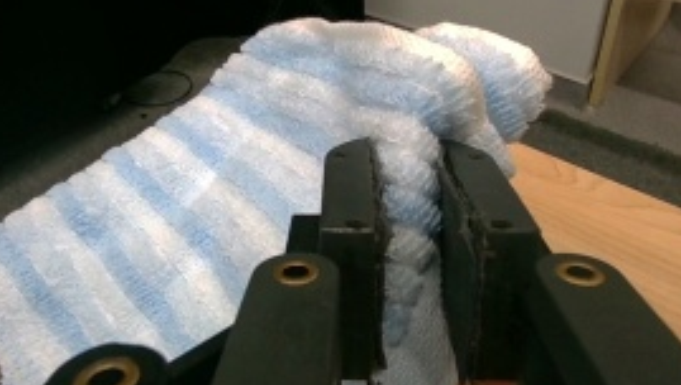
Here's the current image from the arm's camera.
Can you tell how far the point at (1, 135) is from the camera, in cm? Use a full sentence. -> The range from the camera to the point at (1, 135) is 131.4 cm.
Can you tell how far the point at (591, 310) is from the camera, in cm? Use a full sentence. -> The range from the camera to the point at (591, 310) is 6.2 cm.
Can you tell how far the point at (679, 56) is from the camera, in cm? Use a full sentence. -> The range from the camera to the point at (679, 56) is 151.2 cm.
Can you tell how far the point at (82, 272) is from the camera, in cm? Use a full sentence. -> The range from the camera to the point at (82, 272) is 11.9 cm.
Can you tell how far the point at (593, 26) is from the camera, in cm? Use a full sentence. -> The range from the camera to the point at (593, 26) is 125.8 cm.
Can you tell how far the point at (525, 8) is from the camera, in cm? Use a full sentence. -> The range from the camera to the point at (525, 8) is 132.9 cm.
